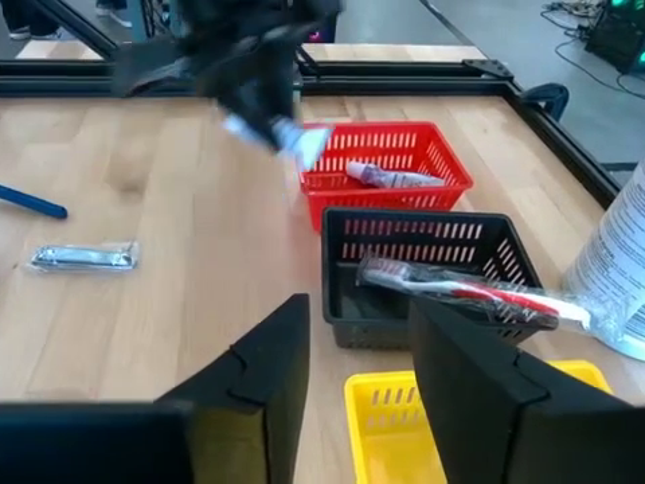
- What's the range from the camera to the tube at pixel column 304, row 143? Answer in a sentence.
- The depth at the tube at pixel column 304, row 143 is 324 mm.
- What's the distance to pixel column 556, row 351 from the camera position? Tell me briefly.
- Pixel column 556, row 351 is at a depth of 332 mm.
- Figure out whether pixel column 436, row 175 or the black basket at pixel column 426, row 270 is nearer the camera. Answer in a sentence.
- Depth-wise, of the black basket at pixel column 426, row 270 and pixel column 436, row 175, the nearer is the black basket at pixel column 426, row 270.
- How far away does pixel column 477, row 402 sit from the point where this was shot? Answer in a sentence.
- The camera sees pixel column 477, row 402 at a depth of 71 mm.
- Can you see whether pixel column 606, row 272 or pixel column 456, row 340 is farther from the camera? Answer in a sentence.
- Depth comparison of pixel column 606, row 272 and pixel column 456, row 340: the farther is pixel column 606, row 272.
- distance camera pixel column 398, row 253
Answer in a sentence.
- Pixel column 398, row 253 has a depth from the camera of 379 mm.
